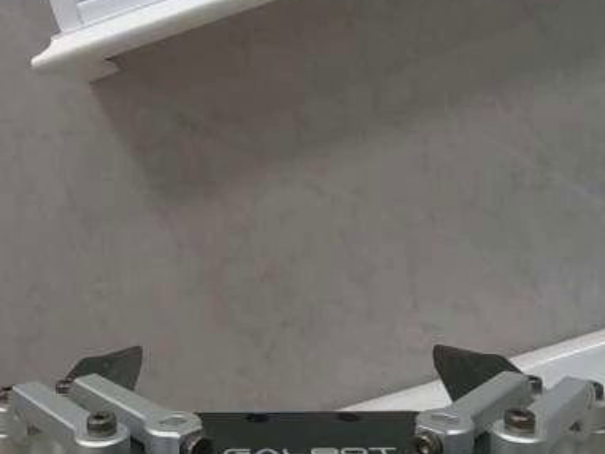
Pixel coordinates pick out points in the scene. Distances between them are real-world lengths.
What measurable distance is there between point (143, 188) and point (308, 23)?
15.2 centimetres

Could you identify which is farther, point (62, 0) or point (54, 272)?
point (54, 272)

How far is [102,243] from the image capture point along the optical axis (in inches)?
16.22

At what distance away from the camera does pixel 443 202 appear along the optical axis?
1.396ft

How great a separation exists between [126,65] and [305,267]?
0.18 metres

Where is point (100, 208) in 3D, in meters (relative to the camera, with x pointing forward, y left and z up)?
(0.408, 0.135, 0.012)

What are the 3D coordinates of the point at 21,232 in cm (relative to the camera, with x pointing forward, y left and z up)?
(40.6, 18.9, -0.4)

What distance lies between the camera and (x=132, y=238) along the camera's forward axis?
413mm

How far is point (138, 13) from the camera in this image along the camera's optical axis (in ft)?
1.05

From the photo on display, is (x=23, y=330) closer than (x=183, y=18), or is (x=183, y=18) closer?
(x=183, y=18)

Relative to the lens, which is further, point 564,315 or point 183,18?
point 564,315

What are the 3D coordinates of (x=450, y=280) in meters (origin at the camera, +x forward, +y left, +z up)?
(0.435, -0.100, -0.036)

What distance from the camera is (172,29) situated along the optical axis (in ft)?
1.01

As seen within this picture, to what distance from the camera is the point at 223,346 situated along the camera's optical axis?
1.414ft

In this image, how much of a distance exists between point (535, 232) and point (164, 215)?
0.823ft

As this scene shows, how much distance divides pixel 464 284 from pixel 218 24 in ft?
0.78

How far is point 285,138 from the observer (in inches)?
16.13

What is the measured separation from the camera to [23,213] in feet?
1.33

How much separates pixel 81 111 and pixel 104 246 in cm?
9.1

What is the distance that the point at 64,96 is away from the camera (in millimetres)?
393
